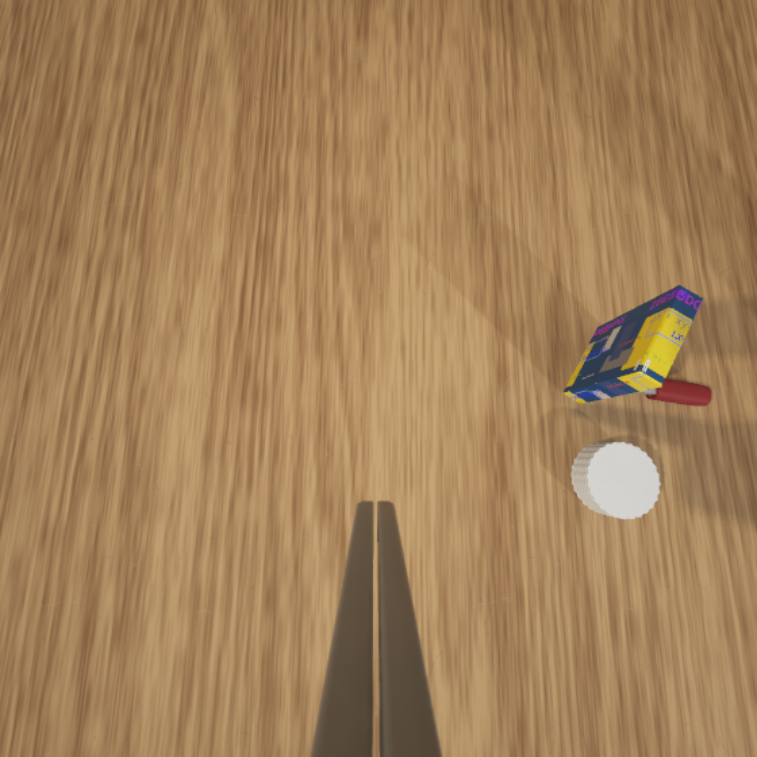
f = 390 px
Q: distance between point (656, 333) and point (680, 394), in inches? 2.7 inches.
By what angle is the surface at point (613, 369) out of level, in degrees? 90 deg.
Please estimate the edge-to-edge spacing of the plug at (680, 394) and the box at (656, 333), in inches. 0.6 inches.
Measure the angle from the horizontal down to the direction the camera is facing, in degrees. 79 deg.
